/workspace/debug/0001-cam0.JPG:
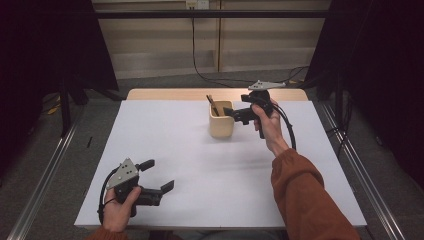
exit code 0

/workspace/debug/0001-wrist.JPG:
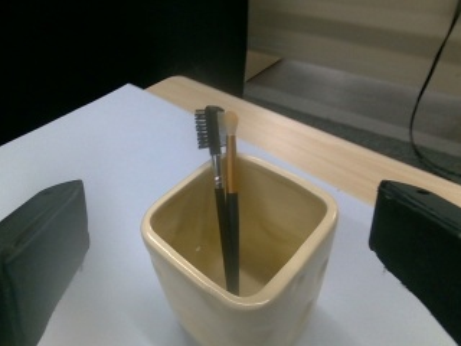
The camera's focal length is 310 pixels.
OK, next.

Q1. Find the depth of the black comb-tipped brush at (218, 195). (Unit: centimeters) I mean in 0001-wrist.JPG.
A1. 19.1 cm

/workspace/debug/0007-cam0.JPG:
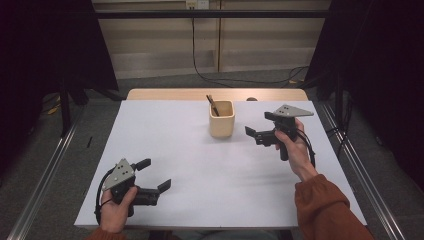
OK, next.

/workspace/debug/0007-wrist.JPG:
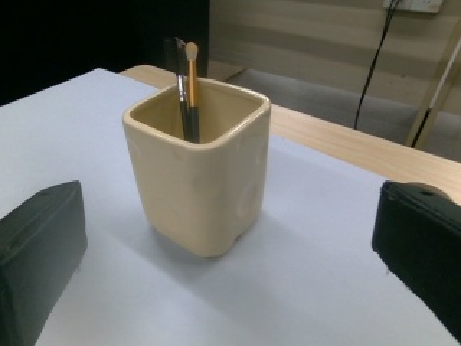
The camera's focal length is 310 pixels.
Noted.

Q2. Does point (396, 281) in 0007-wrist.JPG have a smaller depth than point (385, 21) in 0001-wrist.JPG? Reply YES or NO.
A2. YES

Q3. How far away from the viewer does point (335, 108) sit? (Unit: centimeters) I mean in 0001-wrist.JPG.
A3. 158.8 cm

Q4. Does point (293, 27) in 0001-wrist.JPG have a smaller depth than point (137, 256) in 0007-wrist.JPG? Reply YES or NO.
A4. NO

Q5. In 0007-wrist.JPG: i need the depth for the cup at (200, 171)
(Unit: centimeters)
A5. 18.3 cm

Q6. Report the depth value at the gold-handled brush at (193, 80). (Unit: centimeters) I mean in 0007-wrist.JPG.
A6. 24.0 cm

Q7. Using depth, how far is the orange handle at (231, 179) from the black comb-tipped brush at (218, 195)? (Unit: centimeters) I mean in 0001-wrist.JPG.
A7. 1.2 cm

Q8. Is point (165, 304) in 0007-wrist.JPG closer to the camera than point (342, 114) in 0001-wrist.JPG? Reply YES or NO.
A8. YES

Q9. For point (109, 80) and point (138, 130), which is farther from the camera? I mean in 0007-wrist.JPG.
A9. point (109, 80)

